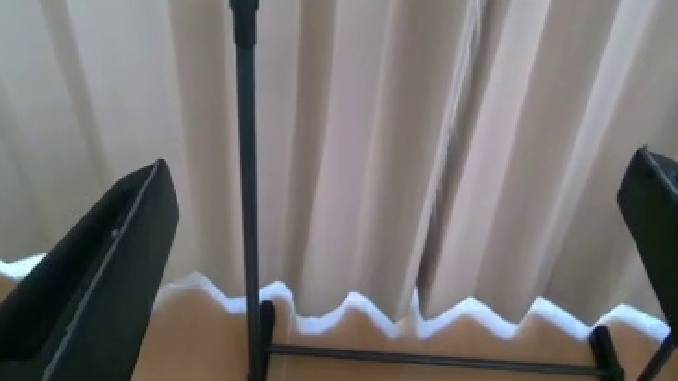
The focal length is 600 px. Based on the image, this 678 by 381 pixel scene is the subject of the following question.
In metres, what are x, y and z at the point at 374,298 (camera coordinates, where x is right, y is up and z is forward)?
(0.083, -0.249, 1.399)

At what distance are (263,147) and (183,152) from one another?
0.159 meters

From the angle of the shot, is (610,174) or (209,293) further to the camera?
(209,293)

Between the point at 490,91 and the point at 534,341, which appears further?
the point at 534,341

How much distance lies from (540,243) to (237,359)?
0.687 metres

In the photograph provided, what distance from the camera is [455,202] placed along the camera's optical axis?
1.150 metres

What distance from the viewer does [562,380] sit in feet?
4.332

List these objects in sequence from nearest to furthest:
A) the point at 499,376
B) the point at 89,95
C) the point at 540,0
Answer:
the point at 540,0
the point at 89,95
the point at 499,376

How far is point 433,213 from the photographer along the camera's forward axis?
1204mm

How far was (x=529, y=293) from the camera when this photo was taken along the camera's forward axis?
131.0cm

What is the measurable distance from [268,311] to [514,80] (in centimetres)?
76.1

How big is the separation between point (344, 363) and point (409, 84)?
2.110 ft

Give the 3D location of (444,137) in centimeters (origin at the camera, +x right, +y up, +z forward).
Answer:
(18.6, 9.3, 106.4)

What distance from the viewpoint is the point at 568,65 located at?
0.978 metres

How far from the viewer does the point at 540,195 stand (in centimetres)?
114.2

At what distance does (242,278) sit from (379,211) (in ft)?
1.222

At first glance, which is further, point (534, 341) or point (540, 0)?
point (534, 341)

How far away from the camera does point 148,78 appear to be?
3.487 feet

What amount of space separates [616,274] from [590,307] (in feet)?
0.425

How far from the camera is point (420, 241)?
4.043ft

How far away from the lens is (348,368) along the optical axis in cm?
131.7

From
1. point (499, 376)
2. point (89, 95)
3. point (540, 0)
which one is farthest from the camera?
point (499, 376)

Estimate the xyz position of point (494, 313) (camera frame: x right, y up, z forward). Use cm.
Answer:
(36.3, -28.5, 140.0)
